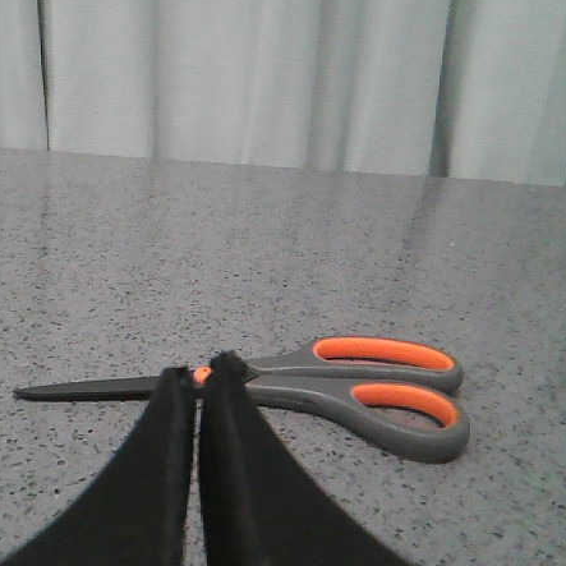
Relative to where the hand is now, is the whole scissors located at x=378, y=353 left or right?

right

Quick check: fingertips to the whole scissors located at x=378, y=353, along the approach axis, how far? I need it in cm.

17.3

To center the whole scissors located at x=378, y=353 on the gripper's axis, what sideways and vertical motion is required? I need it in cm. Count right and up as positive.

(9.0, -9.3)

